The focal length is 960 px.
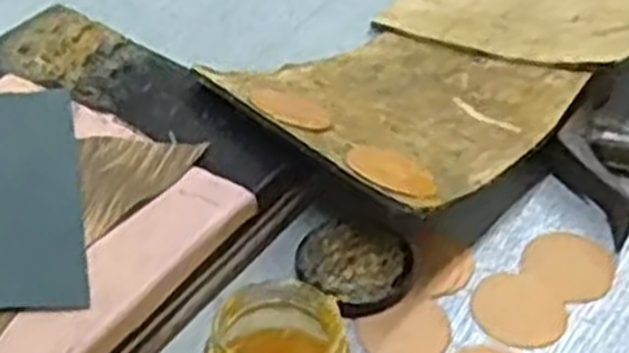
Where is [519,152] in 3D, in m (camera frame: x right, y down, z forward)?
(0.106, -0.012, 0.515)

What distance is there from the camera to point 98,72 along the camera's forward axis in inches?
21.21

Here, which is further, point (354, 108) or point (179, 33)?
point (179, 33)

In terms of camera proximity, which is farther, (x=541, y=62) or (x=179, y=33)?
(x=179, y=33)

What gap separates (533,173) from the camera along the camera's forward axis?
54.7cm

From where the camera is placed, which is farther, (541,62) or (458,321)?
(541,62)

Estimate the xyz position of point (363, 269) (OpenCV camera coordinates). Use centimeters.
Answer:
(2.4, 4.6, 47.9)

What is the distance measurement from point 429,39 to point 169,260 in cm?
26.1

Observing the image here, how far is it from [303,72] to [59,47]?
0.142m

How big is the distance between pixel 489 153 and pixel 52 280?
231mm

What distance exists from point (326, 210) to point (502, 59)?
0.159 meters

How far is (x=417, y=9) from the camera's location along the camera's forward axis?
0.647 metres

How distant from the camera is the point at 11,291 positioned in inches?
16.69

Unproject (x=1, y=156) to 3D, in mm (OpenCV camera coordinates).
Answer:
(-157, -10, 477)

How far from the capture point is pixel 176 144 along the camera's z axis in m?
0.496

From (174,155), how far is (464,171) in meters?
0.147

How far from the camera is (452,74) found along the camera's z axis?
582mm

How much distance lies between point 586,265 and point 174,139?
0.726 ft

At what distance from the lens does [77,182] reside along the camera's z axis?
47.2 centimetres

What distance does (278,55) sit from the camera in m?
0.636

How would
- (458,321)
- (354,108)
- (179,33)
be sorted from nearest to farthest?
(458,321)
(354,108)
(179,33)

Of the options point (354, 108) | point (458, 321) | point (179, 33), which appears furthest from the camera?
point (179, 33)

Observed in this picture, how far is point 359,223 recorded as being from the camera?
50.4 centimetres
